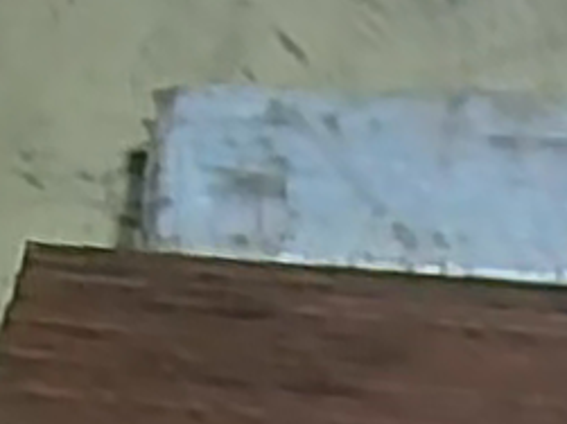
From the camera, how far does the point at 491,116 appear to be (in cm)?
69.5

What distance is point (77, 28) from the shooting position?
821mm

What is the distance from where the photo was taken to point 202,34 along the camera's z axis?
82.2 centimetres

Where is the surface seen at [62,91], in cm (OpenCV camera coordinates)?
(-9.9, -5.4, 78.8)

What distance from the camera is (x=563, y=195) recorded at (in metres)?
0.670

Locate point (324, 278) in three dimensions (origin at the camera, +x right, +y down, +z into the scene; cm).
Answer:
(1.4, 2.4, 63.6)

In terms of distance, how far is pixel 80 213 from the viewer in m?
0.729

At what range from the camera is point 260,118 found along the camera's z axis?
0.693 m

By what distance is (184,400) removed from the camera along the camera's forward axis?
583 millimetres

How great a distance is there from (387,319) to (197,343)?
2.64 inches

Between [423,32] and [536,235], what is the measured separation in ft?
0.667

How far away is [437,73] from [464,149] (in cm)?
14.0

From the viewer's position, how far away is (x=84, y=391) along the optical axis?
0.581m

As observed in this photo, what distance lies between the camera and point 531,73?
810mm

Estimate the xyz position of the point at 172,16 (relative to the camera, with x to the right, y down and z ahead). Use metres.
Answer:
(-0.052, -0.092, 0.832)

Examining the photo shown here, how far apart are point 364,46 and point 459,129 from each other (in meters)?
0.147
